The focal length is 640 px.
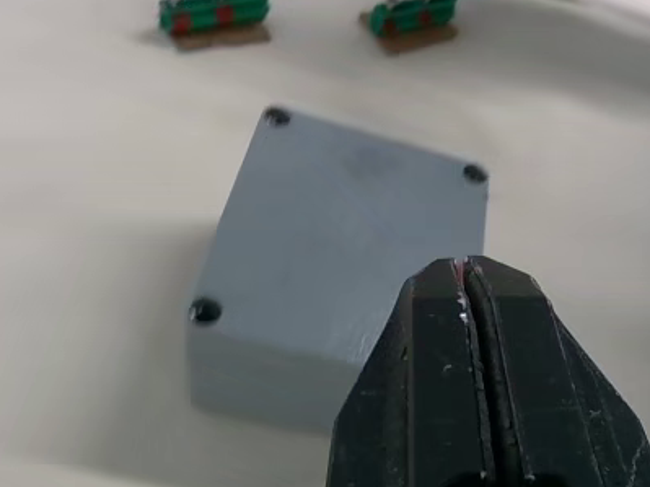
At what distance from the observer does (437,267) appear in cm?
8.8

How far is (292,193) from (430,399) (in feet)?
0.41

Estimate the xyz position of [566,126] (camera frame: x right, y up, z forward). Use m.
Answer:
(0.116, 0.057, 0.295)

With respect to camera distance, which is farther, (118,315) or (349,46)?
(349,46)

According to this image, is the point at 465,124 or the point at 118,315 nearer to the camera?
the point at 118,315

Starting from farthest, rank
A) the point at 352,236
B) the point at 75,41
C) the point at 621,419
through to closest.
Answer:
the point at 75,41 → the point at 352,236 → the point at 621,419

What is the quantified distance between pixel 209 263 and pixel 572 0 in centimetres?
30.3

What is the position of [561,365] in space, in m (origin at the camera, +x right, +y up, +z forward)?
(0.025, -0.013, 0.065)

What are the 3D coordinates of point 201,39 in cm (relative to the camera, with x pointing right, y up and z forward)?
(-5.3, 8.8, 28.0)

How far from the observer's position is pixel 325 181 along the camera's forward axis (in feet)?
0.61

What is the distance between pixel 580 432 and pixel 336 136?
14.8cm

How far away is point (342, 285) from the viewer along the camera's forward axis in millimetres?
167

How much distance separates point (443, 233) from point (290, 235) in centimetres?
4.4

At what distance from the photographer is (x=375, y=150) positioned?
195mm

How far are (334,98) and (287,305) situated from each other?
0.460ft

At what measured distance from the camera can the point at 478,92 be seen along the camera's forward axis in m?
0.30

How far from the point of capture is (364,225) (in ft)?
0.58

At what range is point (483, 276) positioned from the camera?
0.08 metres

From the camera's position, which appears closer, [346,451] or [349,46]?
[346,451]

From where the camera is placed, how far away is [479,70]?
0.31 m

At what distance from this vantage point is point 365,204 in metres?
0.18

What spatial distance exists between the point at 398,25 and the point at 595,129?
0.357 feet

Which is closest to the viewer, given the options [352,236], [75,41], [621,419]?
[621,419]
